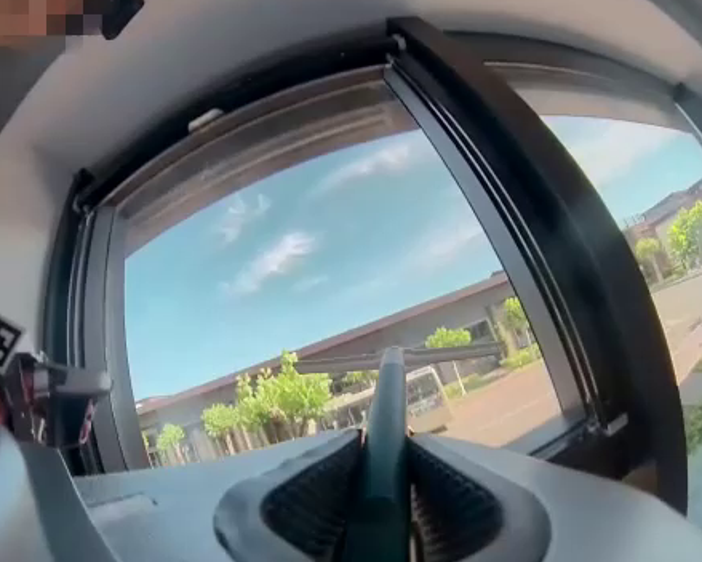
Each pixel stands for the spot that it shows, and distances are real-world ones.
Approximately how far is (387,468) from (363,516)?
22 mm

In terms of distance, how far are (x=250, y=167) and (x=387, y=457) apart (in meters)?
0.590

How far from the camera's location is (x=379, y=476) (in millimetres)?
78

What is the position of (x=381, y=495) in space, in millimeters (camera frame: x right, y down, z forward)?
(10, 82, 71)

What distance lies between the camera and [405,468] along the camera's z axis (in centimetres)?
8.1

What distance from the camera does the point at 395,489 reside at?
73 millimetres

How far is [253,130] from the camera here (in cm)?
50.8

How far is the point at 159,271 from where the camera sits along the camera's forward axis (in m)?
0.502

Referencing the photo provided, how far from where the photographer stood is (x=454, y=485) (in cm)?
5.7

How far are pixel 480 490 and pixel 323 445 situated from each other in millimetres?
57

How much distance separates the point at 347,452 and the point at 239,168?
1.960ft

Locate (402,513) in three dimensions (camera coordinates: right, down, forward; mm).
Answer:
(17, 86, 64)

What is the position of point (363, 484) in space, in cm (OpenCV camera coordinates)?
(0.3, 8.1, 7.7)

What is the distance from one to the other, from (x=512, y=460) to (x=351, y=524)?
0.212 feet

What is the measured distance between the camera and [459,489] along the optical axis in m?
0.054

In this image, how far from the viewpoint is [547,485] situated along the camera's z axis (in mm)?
39

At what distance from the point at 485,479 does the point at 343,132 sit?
1.893 feet

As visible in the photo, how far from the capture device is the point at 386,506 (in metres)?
0.067
